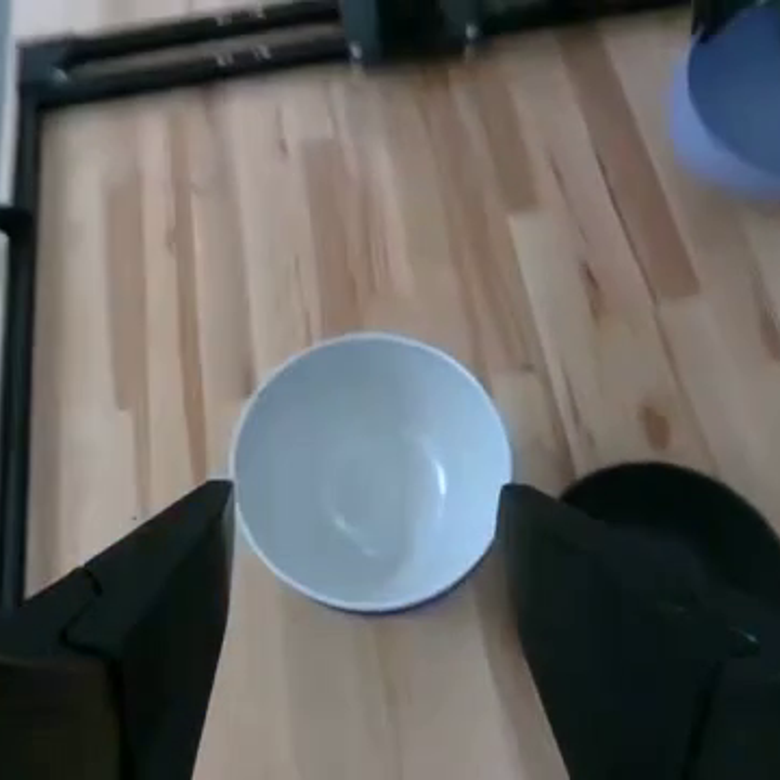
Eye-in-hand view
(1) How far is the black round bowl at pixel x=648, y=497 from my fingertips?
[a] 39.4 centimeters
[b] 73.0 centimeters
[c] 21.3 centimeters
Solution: a
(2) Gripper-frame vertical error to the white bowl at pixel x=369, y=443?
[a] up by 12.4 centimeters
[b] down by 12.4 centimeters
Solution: b
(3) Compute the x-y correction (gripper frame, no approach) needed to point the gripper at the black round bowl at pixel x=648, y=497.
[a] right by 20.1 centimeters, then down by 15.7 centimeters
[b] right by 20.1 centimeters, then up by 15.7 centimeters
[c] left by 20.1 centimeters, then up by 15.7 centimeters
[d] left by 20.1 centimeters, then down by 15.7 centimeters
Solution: a
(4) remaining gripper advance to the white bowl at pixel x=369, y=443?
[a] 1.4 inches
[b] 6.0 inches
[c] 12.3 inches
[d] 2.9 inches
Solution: c
